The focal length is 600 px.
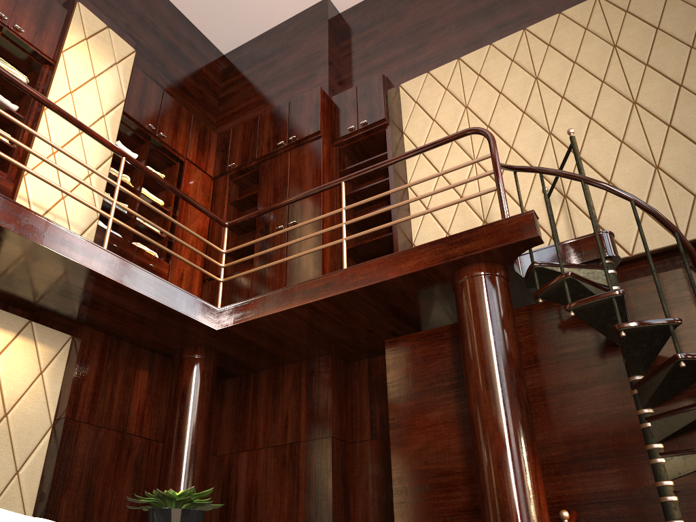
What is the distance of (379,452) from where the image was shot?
4206mm

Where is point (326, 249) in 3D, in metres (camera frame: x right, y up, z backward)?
(-0.17, 0.09, -4.78)

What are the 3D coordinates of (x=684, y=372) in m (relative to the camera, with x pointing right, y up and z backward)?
(1.52, -0.50, -2.72)

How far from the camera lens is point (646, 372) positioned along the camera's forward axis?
301cm

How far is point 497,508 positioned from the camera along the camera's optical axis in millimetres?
2747

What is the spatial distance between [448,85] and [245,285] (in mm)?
2508

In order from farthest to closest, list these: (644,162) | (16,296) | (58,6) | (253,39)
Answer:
1. (253,39)
2. (58,6)
3. (644,162)
4. (16,296)

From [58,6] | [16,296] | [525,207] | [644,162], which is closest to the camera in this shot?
[16,296]

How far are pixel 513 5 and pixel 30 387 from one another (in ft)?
16.0

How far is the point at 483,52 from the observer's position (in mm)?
5297

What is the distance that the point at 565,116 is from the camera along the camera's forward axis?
4.57 metres

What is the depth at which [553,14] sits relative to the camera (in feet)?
16.7

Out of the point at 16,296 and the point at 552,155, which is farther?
the point at 552,155

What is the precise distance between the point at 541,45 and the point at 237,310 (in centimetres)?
329

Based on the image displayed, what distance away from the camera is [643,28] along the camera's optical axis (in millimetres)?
4535

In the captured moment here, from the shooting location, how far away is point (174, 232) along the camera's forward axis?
5.17 meters

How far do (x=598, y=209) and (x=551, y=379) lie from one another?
146 cm

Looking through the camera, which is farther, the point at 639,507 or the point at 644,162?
the point at 644,162

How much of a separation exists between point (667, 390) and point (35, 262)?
3.26 metres

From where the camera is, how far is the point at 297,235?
4.93 meters

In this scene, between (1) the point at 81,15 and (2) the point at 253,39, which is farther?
(2) the point at 253,39

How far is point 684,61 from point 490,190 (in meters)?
2.03

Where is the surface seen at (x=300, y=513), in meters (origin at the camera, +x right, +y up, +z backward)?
(-0.32, -1.70, -4.06)
